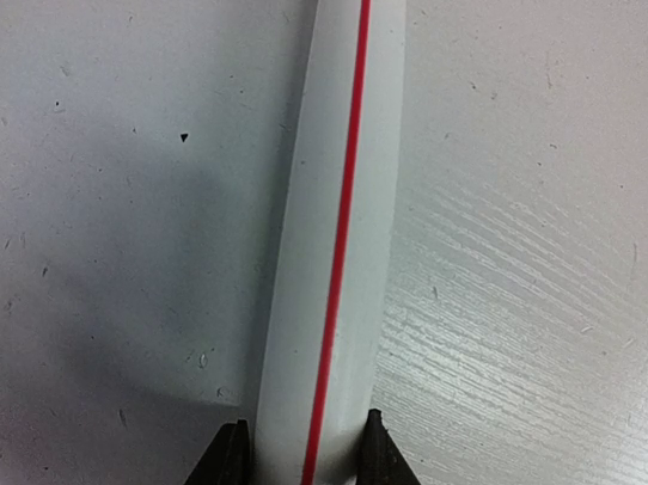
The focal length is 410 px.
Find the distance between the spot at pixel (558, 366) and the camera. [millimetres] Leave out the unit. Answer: 106
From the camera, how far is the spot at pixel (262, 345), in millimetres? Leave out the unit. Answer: 102
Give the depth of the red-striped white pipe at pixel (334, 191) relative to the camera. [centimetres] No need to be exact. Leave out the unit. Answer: 10
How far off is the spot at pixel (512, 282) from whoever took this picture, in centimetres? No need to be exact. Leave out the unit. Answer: 11
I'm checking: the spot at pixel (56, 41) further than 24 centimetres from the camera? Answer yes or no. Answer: No
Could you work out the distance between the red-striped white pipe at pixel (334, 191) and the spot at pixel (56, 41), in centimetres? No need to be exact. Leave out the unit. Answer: 11
